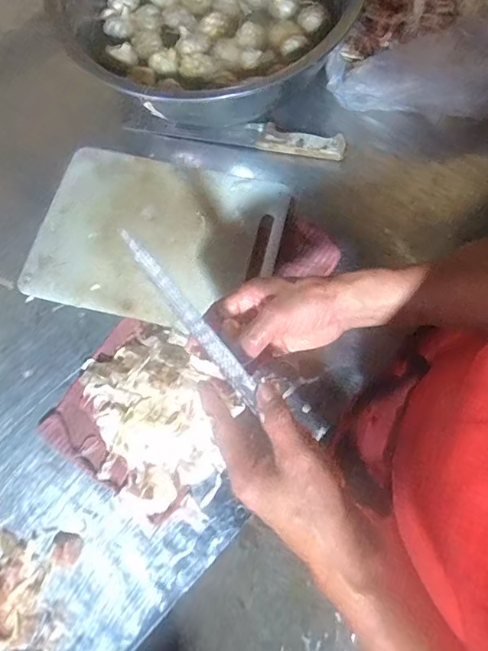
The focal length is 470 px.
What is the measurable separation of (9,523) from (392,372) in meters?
0.488

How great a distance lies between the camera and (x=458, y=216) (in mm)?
636

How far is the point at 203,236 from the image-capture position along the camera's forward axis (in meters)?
0.660

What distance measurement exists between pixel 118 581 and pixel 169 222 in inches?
17.06

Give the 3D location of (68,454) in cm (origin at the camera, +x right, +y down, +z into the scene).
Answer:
(-20.8, 14.0, 63.4)

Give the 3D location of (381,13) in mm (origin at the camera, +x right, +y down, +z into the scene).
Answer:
(208, -473, 612)

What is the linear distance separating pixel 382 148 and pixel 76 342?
1.804ft

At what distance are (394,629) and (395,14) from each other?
2.369 feet

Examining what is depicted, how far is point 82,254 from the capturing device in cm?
68.3

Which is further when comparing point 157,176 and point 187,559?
point 157,176

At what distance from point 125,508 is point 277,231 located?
0.387m

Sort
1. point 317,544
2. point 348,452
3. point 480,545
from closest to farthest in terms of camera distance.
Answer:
point 480,545, point 317,544, point 348,452

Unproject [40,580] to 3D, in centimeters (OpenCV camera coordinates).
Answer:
(-22.3, 26.9, 62.1)

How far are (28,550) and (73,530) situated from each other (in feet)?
0.171

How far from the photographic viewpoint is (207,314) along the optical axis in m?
0.468

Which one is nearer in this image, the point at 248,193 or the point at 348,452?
the point at 348,452

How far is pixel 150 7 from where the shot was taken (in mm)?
677

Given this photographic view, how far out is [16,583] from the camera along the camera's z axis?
0.621m

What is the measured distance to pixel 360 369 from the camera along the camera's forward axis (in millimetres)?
605

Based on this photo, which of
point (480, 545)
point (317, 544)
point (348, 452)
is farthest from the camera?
point (348, 452)

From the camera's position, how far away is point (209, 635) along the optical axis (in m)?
1.339

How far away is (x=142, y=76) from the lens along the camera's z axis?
65.0cm
